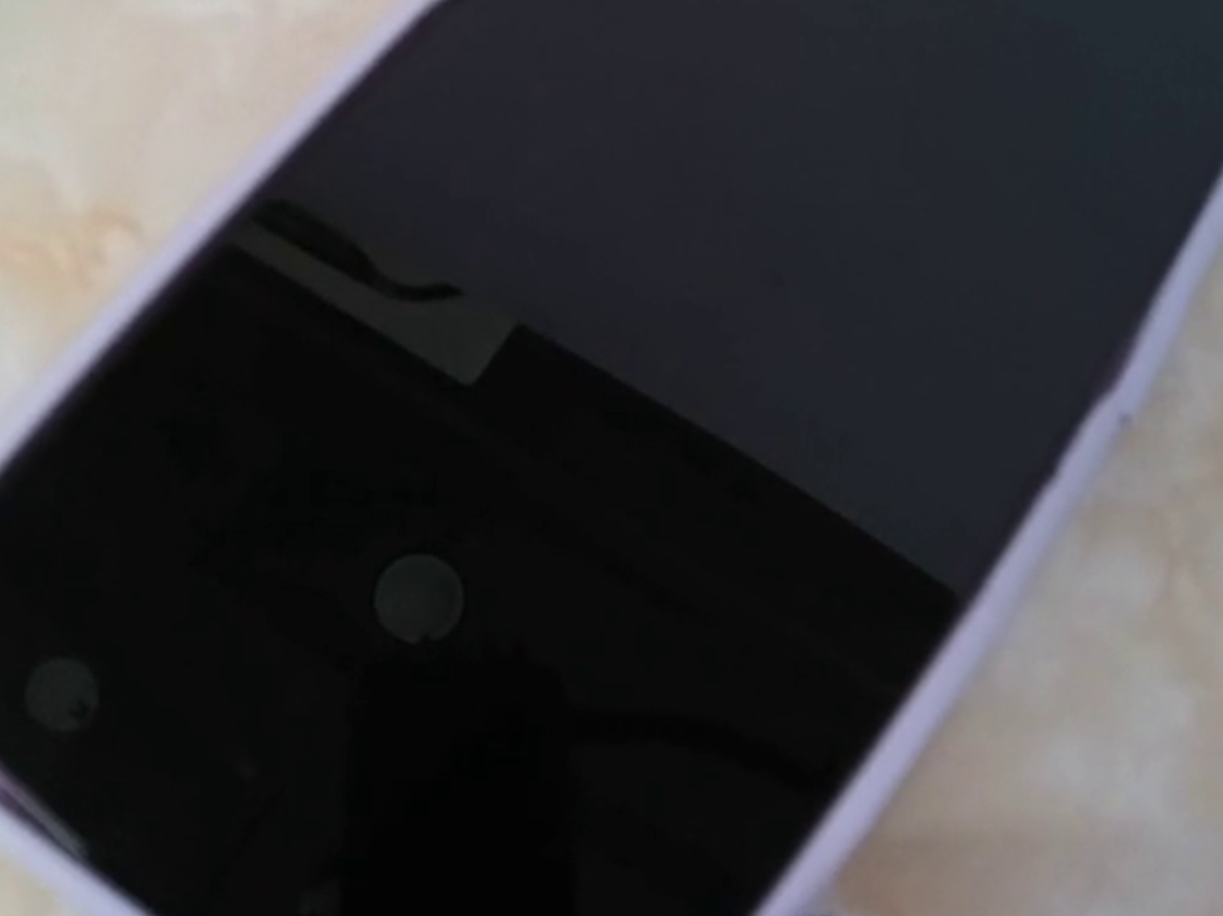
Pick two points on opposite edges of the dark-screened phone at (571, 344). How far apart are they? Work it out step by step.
Physical size ≈ 7.7 cm
Edges: (297, 135), (977, 653)
Size in pixels = √((977 - 297)² + (653 - 135)²) = 855 px
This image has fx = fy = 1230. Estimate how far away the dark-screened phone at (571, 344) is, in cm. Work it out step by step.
Depth = focal length × physical size / size in pixels = 1230 × 7.7 / 855 = 11.1 cm
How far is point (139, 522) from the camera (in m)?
0.100
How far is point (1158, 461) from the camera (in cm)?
11.4
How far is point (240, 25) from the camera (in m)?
0.125
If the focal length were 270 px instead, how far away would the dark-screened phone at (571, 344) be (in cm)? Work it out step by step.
Depth = focal length × physical size / size in pixels = 270 × 7.7 / 855 = 2.4 cm
